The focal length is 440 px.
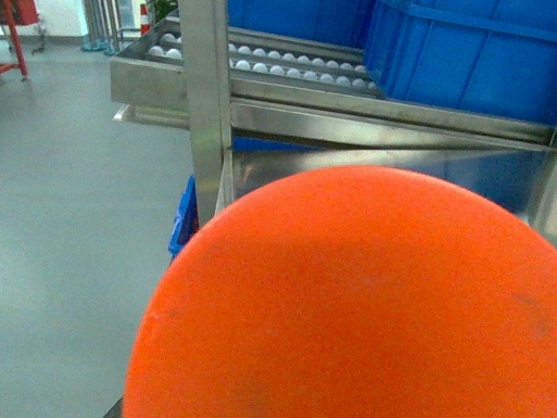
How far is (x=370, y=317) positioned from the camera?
2.55 inches

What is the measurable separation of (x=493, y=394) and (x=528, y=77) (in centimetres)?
85.8

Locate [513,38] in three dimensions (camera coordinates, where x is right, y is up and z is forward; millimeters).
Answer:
(395, 288, 734)

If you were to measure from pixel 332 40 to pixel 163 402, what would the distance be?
48.83 inches

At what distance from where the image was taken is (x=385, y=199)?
7.4cm

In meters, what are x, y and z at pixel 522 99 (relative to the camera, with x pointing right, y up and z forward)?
(0.443, 0.200, 0.790)

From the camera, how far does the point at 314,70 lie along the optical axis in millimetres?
1035

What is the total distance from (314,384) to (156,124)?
28.89 inches

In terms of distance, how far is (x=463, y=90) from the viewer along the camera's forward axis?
2.581 ft

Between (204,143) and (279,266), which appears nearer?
(279,266)

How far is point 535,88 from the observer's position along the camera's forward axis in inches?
30.66

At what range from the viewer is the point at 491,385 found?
61mm

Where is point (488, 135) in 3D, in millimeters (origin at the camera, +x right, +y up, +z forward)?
(371, 131, 772)

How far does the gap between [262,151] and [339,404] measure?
66.0cm

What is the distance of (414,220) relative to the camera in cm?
7.2

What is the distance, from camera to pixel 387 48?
0.84 metres

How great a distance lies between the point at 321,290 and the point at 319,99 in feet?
2.31

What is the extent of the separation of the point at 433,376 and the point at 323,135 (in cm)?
68.0

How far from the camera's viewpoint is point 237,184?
0.61 metres

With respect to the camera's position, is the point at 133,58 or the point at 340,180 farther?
the point at 133,58

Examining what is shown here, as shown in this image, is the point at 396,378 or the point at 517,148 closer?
the point at 396,378
